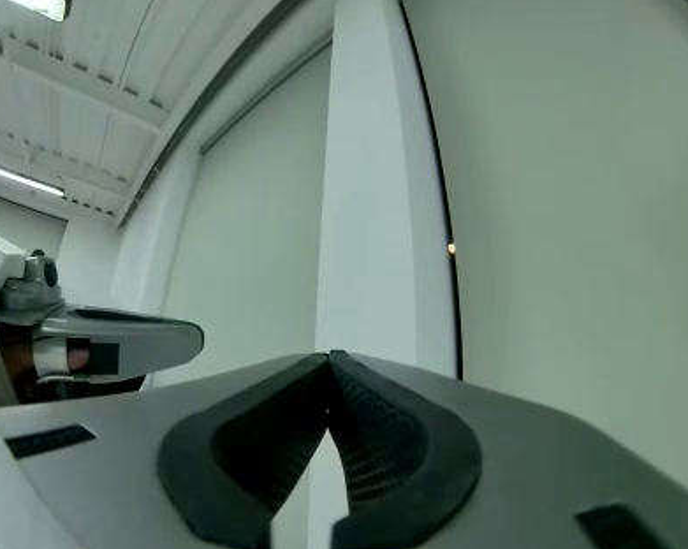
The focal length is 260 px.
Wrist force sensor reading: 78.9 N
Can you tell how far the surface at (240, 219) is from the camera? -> Approximately 107.3 cm.
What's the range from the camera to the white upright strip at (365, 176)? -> Around 48.4 cm.
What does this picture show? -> It is a low, upward-tilted view past a gripper's dark fingers toward pale walls, a white pillar and a white ceiling with lights, with another grey device at the left.
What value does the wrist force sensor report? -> The wrist force sensor reports 78.9 N.
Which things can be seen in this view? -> Dark gripper fingers, a grey device, a white pillar, pale walls, a dark vertical line, and a ceiling with lights are in view.
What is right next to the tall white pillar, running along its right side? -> A thin dark vertical line runs along the pillar's right side.
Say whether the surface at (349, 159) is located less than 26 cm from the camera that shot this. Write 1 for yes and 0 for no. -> 0
